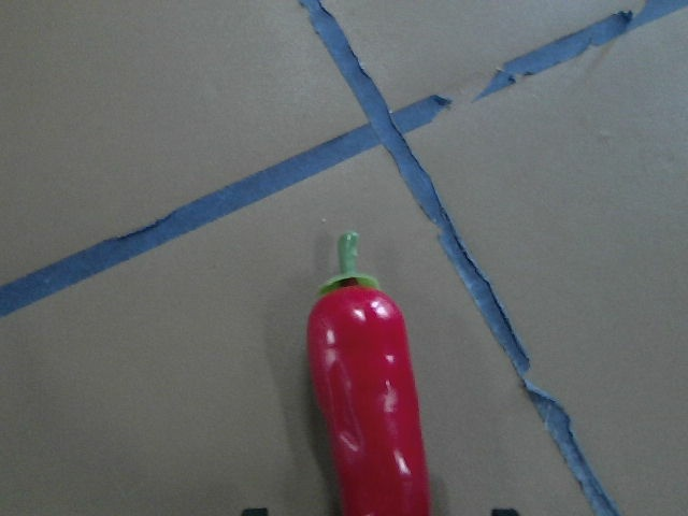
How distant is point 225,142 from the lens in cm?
19.0

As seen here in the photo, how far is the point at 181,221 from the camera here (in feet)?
0.595

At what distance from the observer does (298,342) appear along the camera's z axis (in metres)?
0.175

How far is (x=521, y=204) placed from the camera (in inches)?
7.68

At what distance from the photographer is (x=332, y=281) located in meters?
0.161

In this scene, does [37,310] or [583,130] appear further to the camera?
[583,130]

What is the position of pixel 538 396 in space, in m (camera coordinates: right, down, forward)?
(0.069, 0.048, 0.178)

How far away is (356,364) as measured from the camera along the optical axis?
0.480 ft

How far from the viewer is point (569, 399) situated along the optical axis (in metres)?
0.178

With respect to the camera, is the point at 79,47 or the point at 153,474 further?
the point at 79,47

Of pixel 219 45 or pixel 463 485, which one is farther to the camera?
pixel 219 45

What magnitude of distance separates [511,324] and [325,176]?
88mm

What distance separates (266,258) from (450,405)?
8.3 cm

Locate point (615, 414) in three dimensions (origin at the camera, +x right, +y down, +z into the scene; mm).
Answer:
(97, 55, 179)

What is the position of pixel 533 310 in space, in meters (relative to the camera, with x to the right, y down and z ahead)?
(0.070, 0.018, 0.185)

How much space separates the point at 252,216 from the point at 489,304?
0.306 feet

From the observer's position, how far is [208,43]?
0.655 feet

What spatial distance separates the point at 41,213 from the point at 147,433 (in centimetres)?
8.7

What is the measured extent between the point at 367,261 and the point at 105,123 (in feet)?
0.365

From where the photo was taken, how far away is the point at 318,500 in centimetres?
16.3

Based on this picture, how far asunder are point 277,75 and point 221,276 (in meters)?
0.084
